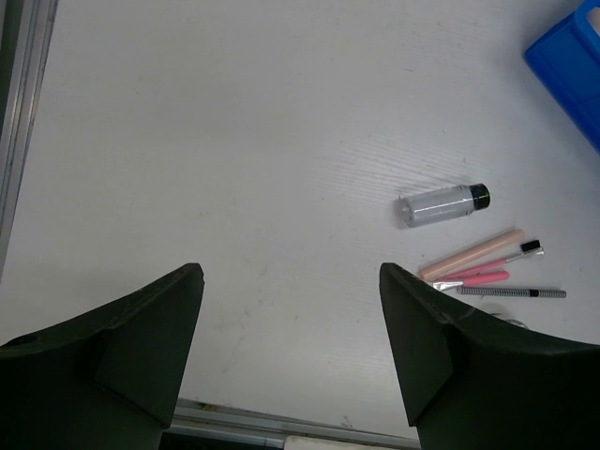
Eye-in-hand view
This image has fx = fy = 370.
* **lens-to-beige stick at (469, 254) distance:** 42.4 centimetres
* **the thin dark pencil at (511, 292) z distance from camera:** 43.2 centimetres
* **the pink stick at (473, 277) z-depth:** 42.6 centimetres
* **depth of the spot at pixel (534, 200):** 43.4 centimetres
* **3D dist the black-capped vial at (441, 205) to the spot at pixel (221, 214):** 24.2 centimetres
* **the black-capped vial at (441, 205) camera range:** 39.6 centimetres
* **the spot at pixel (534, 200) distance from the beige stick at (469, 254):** 10.6 centimetres
